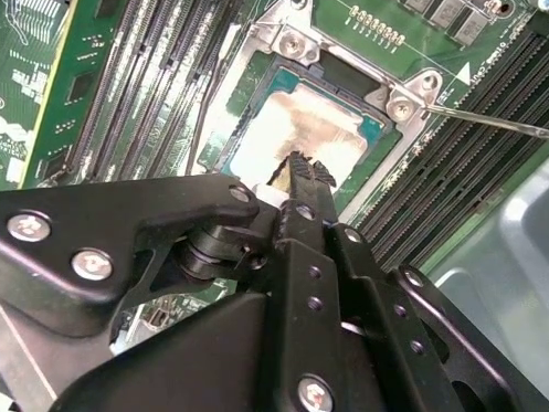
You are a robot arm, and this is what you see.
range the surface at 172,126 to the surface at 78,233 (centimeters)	10
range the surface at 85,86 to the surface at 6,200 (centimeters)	9
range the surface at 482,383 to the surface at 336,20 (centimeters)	12
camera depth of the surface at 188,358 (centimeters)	6
